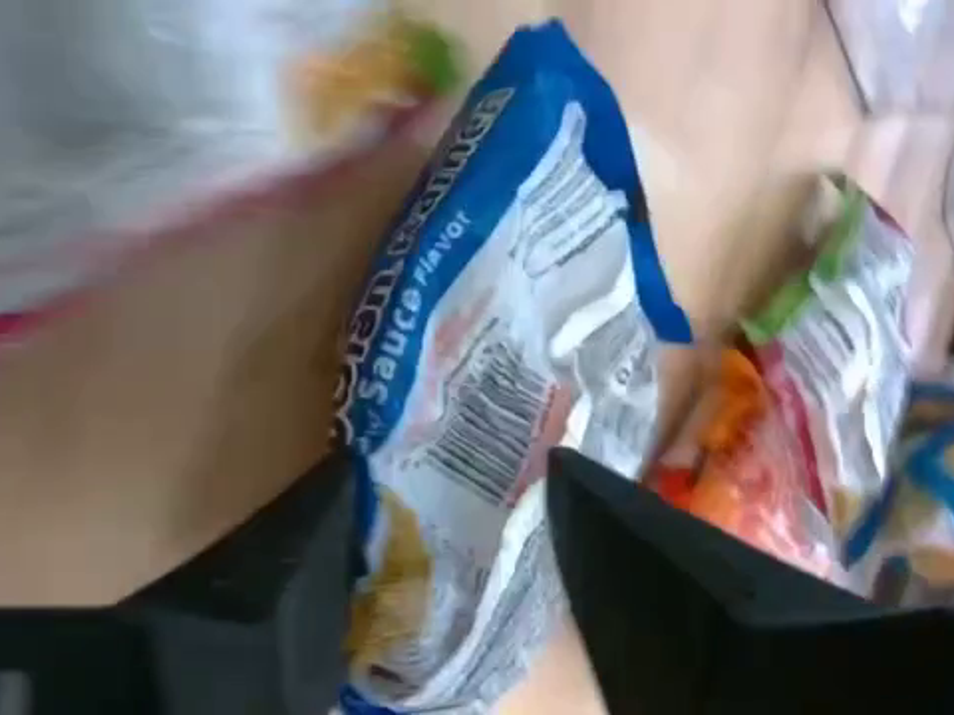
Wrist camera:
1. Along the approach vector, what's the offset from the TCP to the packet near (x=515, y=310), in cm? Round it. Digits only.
1
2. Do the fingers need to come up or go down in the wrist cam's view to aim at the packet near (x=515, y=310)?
up
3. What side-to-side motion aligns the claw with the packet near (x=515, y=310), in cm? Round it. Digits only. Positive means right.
1
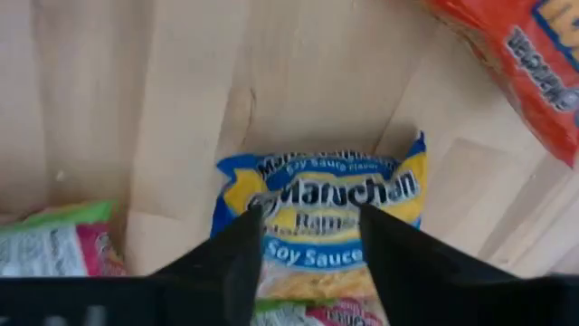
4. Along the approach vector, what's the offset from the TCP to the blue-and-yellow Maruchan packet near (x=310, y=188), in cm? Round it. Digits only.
3
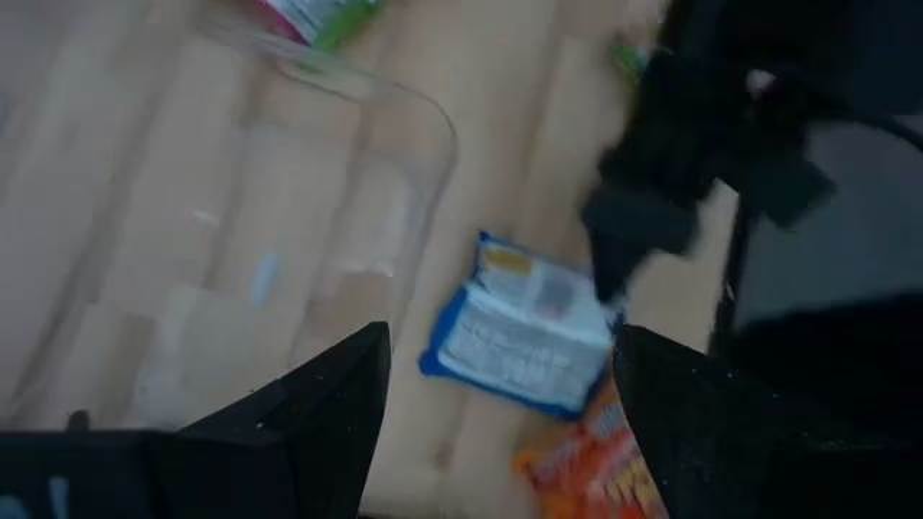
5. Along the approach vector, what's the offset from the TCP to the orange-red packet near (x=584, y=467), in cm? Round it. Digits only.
18
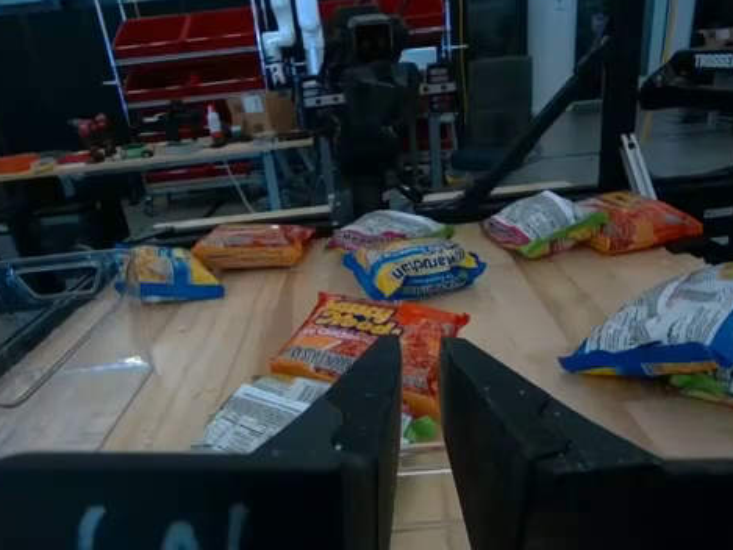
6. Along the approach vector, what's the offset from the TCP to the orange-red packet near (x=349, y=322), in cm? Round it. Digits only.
29
